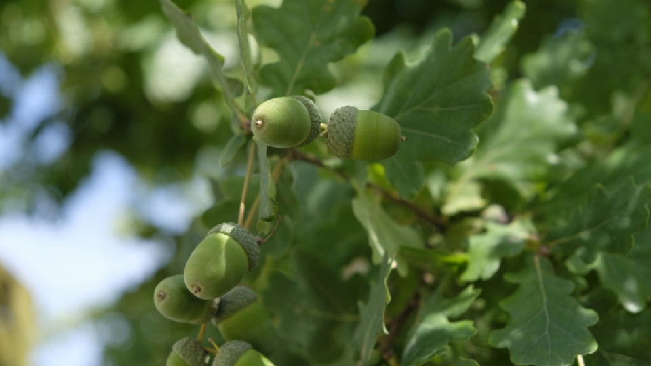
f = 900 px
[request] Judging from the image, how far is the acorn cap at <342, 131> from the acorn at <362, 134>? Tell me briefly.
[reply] About 0.007 m apart.
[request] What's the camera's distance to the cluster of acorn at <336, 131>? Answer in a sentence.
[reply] Its depth is about 0.293 m.
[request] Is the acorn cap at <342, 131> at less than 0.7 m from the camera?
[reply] Yep
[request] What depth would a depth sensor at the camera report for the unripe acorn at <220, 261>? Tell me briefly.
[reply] About 0.278 m.
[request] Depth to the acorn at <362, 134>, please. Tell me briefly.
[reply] Close to 0.293 m.
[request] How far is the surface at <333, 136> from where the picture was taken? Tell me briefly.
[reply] Roughly 0.295 m from the viewpoint.
